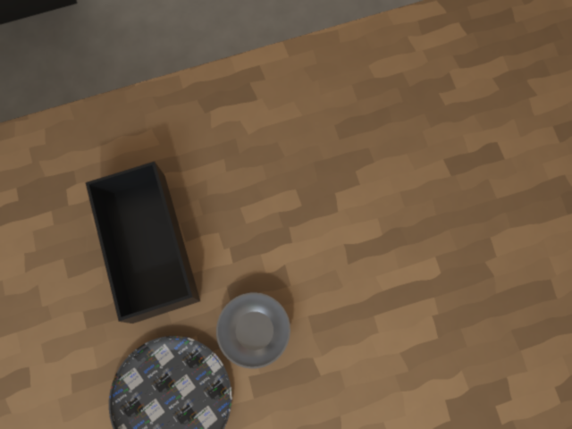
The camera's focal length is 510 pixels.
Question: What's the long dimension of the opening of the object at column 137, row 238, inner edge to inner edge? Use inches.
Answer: Around 9.2 inches.

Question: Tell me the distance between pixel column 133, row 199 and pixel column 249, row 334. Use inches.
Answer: Around 12.7 inches.

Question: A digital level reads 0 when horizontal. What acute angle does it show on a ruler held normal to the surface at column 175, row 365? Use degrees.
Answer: Around 90°.

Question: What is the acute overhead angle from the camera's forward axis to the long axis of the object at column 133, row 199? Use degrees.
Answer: Around 16°.

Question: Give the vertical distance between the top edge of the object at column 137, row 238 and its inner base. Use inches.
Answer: Around 2.7 inches.

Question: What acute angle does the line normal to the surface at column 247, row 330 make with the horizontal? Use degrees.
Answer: Around 90°.

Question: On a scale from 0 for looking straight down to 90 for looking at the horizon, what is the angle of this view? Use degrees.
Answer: Around 15°.

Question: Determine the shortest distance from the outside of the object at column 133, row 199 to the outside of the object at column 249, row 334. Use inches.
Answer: Around 1.8 inches.

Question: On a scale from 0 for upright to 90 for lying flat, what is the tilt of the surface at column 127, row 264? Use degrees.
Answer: Around 90°.

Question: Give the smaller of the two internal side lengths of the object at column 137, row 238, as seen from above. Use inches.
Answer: Around 4.4 inches.

